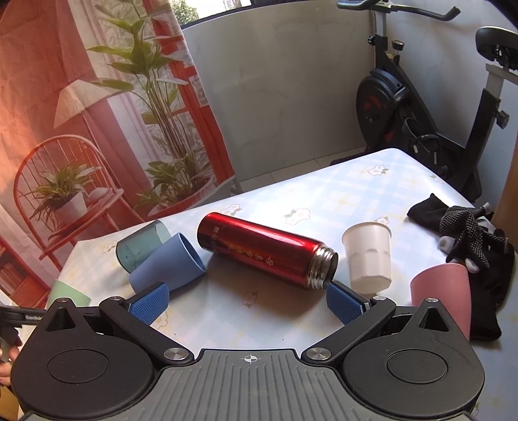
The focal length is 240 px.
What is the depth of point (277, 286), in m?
0.316
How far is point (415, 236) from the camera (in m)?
0.293
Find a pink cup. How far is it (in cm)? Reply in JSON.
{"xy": [446, 282], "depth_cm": 16.6}
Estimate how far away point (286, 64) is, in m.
1.097
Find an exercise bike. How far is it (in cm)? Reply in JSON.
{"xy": [394, 117], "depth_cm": 85.3}
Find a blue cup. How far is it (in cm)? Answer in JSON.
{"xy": [175, 263], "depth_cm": 32.3}
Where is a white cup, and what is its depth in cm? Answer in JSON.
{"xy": [365, 242], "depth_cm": 25.0}
